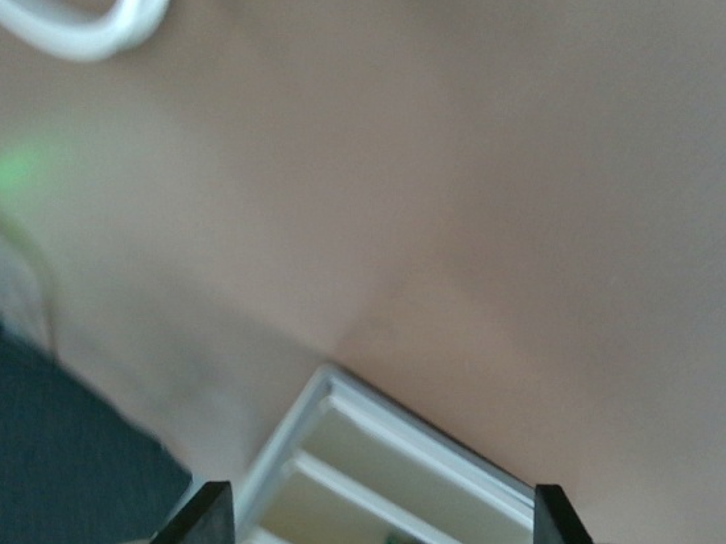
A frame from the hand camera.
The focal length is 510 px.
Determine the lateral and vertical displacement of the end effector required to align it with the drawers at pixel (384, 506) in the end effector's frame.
To center the drawers at pixel (384, 506) on the tool axis, the gripper moves 1.6 cm to the left and 11.5 cm down.
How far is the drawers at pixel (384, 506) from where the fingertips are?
The distance from the fingertips to the drawers at pixel (384, 506) is 27.5 cm.
